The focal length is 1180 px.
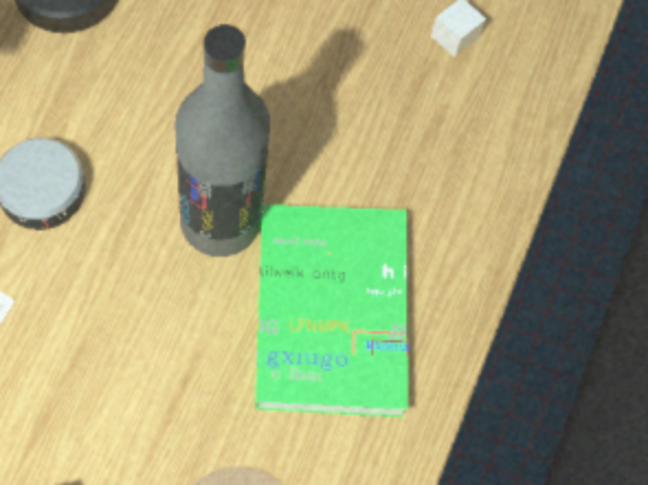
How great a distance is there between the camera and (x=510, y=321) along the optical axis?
2015mm

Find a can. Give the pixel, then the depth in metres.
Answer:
(40,183), 1.081 metres

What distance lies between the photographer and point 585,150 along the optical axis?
2153 mm

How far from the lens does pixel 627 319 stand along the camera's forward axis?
6.012 ft

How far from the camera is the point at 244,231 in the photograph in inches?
42.11

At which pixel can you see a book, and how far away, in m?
(332, 310), 1.066 m
